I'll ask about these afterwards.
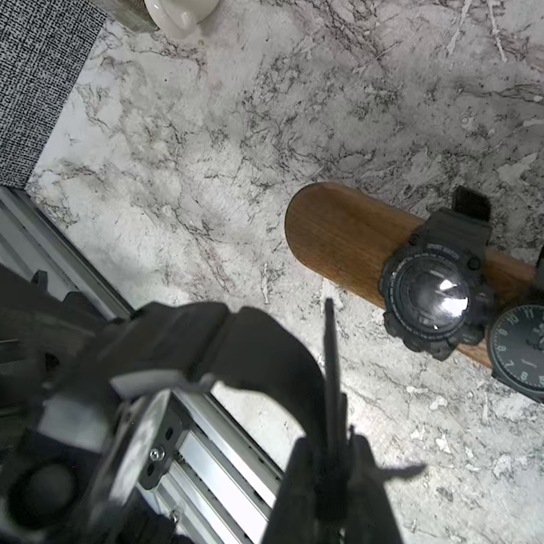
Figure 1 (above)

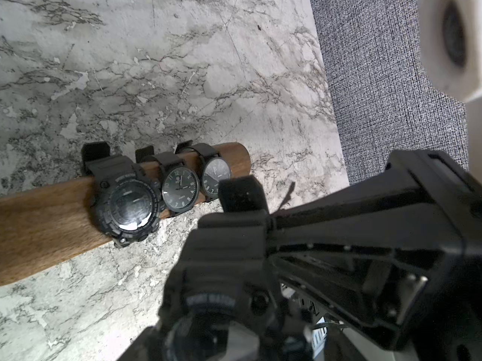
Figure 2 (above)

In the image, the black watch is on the left.
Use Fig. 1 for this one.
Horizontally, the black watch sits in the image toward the right.
